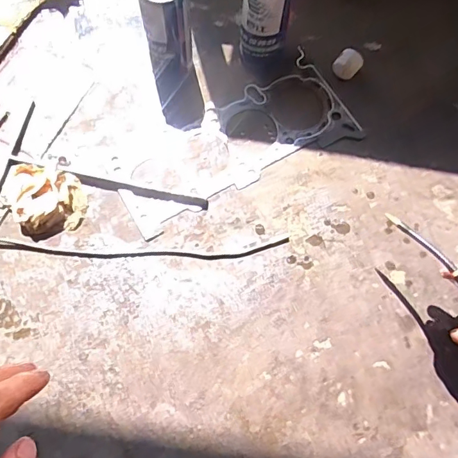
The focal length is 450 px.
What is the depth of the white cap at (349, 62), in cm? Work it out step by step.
Opposite edges: (358, 51), (337, 77)
Actual span: about 5.0 cm
Apparent span = sqrt((358 - 337)^2 + (77 - 51)^2) = 33 px
Distance from the camera = focal length * actual span / apparent span = 450 * 5.0 / 33 = 68.2 cm
